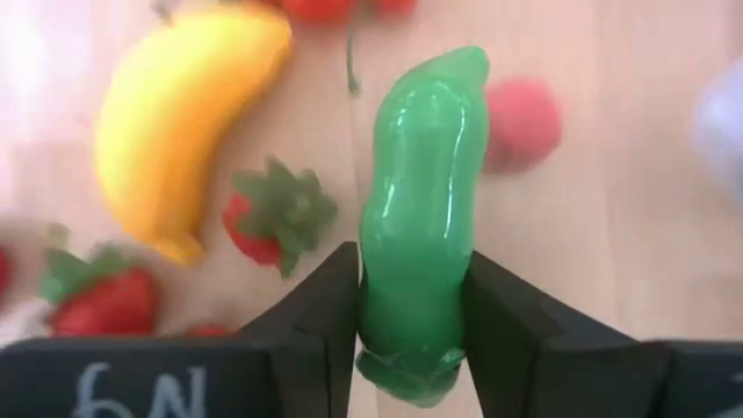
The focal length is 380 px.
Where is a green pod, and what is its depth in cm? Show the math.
Position in the image: (432, 116)
Opposite edges: (363, 217), (472, 229)
Apparent size = √((472 - 363)² + (229 - 217)²) = 110 px
Physical size ≈ 2.5 cm
Distance = focal length · physical size / apparent size = 380 · 2.5 / 110 = 8.6 cm
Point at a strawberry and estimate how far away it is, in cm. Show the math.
Position in the image: (276, 214)
Opposite edges: (235, 188), (317, 236)
Apparent size = √((317 - 235)² + (236 - 188)²) = 95 px
Physical size ≈ 3.2 cm
Distance = focal length · physical size / apparent size = 380 · 3.2 / 95 = 12.8 cm
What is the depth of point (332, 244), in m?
0.149
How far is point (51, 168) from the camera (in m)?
0.155
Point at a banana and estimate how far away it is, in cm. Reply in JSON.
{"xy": [197, 73], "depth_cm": 12.2}
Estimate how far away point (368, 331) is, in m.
0.090
